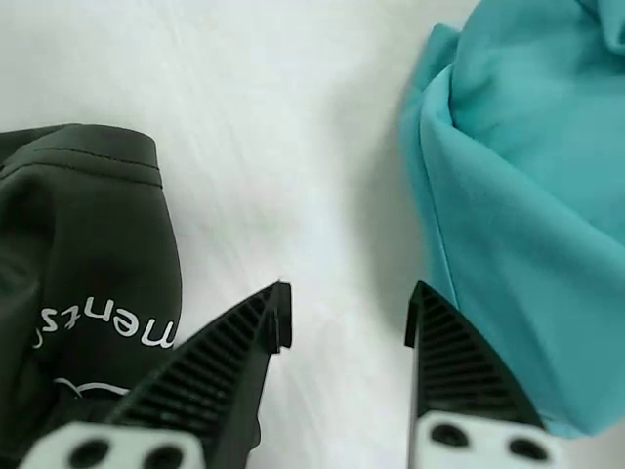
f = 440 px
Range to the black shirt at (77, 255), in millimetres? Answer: Approximately 167 millimetres.
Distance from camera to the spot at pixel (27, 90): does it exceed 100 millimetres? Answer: Yes.
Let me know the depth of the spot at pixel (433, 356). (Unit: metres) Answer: Approximately 0.098 metres.
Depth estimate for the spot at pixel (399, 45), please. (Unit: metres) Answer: Approximately 0.168 metres.
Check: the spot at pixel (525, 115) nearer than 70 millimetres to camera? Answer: No.
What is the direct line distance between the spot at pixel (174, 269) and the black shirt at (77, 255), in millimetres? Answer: Approximately 37 millimetres.
